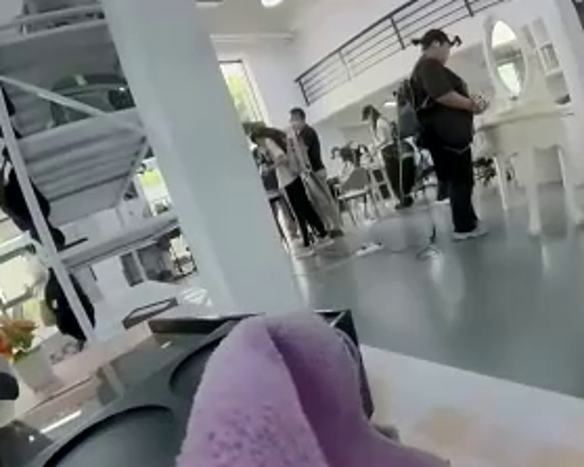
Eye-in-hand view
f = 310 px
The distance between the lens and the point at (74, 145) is 3.7ft.
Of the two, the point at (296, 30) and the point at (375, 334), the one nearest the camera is the point at (375, 334).
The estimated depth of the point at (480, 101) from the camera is 6.5ft.
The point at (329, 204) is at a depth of 12.0ft.
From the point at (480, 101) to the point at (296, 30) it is 19.0ft.
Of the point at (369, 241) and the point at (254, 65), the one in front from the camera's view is the point at (369, 241).
